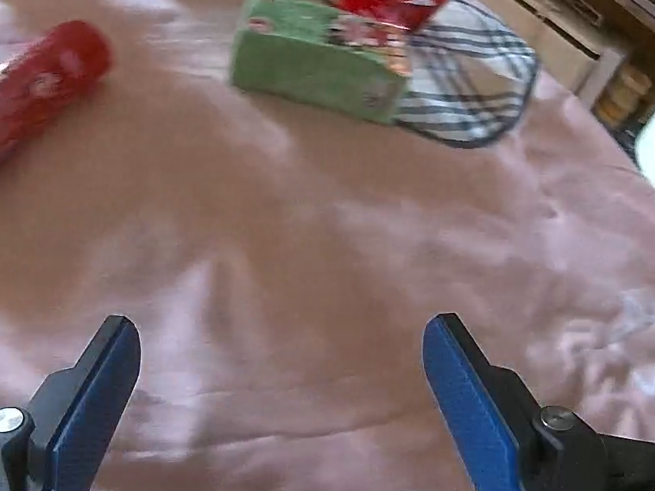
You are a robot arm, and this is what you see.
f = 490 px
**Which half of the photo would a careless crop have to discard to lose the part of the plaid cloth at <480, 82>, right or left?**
right

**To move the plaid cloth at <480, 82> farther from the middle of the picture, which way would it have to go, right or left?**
right

